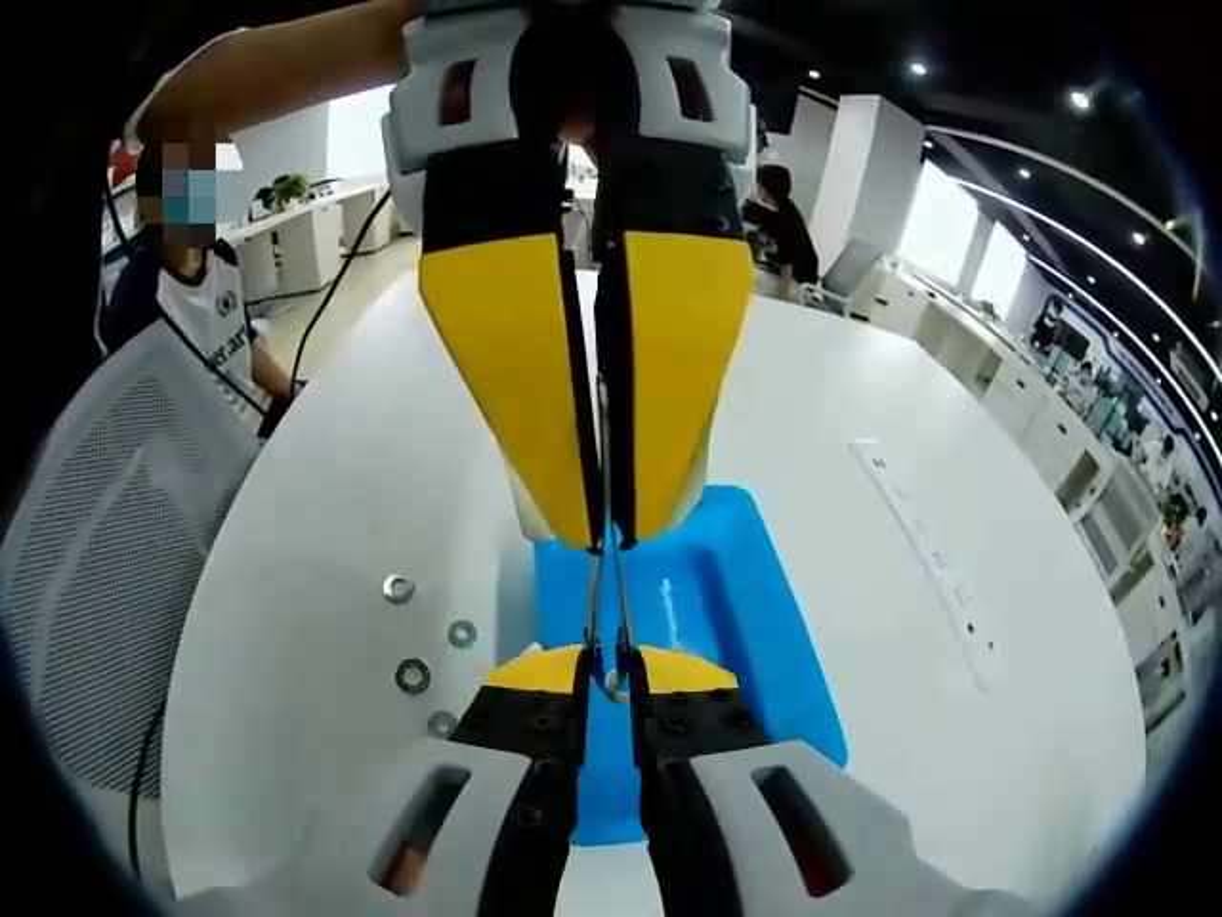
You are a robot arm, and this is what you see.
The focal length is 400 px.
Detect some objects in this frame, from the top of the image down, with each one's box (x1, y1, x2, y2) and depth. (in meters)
1. white cabinet: [342, 187, 393, 254], 2.614 m
2. white cabinet: [277, 204, 342, 296], 2.046 m
3. gray mesh chair: [802, 239, 882, 315], 1.681 m
4. white cabinet: [852, 271, 930, 338], 2.412 m
5. blue plastic tray: [535, 485, 848, 844], 0.233 m
6. metal washer: [382, 575, 416, 604], 0.200 m
7. metal washer: [449, 621, 477, 648], 0.191 m
8. metal washer: [395, 659, 432, 695], 0.172 m
9. metal washer: [428, 711, 458, 739], 0.153 m

